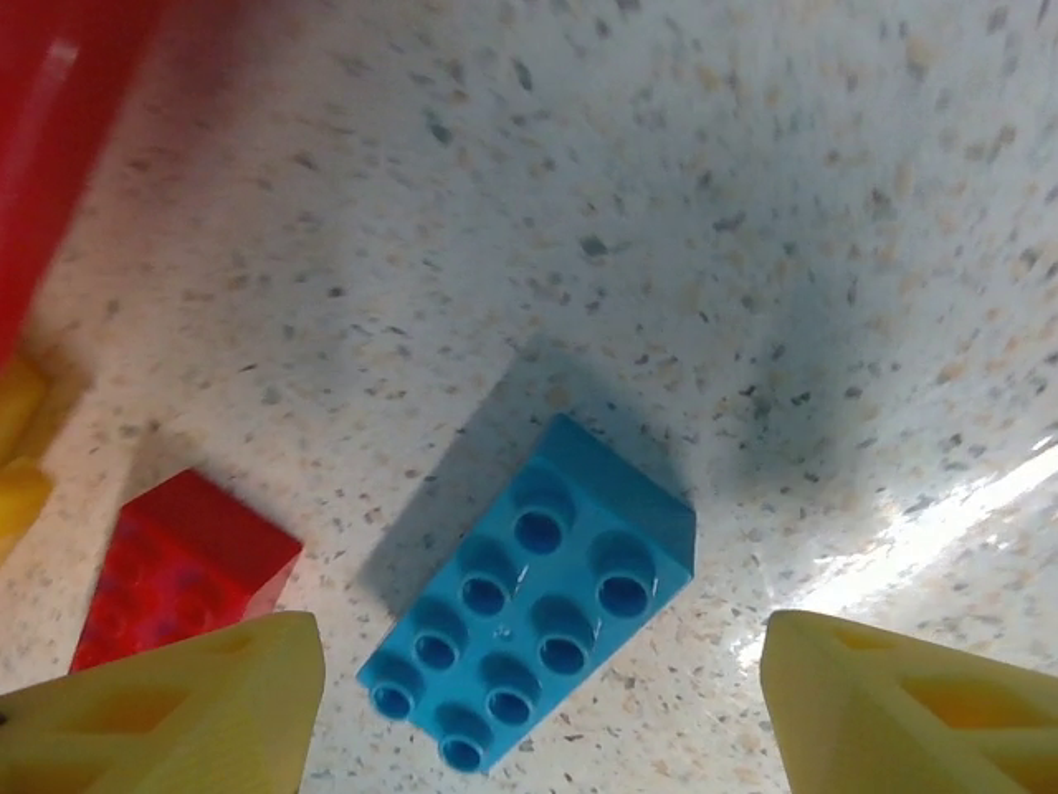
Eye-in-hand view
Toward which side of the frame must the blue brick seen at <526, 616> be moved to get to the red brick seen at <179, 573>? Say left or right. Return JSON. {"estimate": "left"}
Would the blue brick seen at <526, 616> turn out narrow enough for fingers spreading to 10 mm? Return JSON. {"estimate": false}
